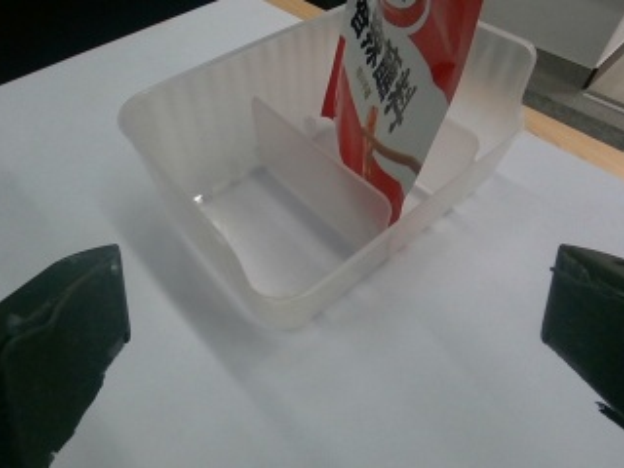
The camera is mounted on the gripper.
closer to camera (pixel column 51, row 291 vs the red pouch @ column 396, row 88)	pixel column 51, row 291
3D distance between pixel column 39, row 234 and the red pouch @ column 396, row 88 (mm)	258
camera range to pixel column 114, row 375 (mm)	233
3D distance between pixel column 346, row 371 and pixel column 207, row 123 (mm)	180
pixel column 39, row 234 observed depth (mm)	291
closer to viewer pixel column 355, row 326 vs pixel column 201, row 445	pixel column 201, row 445
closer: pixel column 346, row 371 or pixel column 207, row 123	pixel column 346, row 371
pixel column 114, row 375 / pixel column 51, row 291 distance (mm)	194
